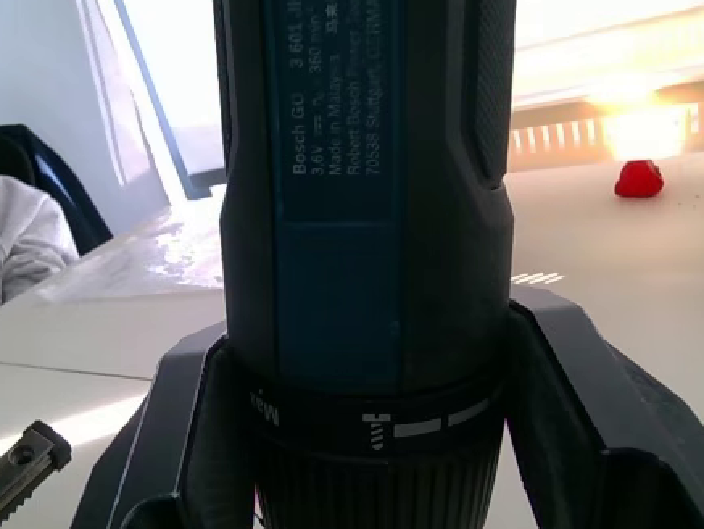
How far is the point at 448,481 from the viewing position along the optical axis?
8.1 cm

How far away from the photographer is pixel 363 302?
7.0cm

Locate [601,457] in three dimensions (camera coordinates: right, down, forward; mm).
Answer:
(24, 19, 61)

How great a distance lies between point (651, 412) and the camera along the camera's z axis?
65 millimetres

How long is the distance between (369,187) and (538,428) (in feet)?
0.11

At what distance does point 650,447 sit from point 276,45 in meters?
0.05

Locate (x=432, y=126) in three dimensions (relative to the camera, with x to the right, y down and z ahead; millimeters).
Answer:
(8, -14, 66)

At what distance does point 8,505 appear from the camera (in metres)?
0.14

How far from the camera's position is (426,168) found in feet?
0.22

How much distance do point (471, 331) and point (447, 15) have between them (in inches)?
1.36

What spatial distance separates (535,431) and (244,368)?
3.6cm

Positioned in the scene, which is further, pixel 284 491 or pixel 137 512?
pixel 284 491

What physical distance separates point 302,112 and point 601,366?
0.04m

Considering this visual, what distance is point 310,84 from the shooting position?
0.07 meters

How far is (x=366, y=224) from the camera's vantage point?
68 millimetres

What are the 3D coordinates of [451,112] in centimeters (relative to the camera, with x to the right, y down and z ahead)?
(1.0, -1.6, 6.6)

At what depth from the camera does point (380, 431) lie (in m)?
0.07

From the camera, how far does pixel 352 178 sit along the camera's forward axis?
0.219ft

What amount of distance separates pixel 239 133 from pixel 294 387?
0.100 feet
